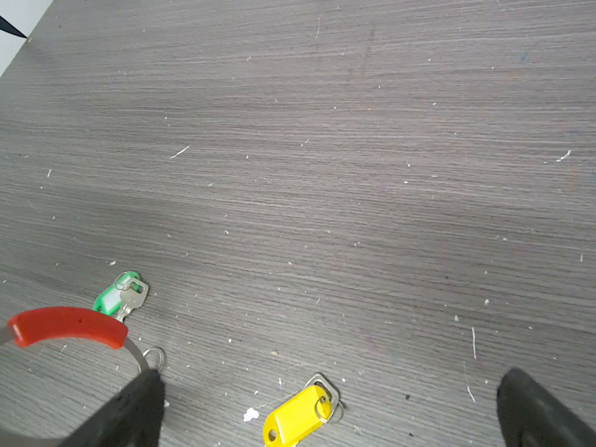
How long is the yellow key @ (306, 412)?
a: 0.054 m
b: 0.027 m
a: 0.054 m
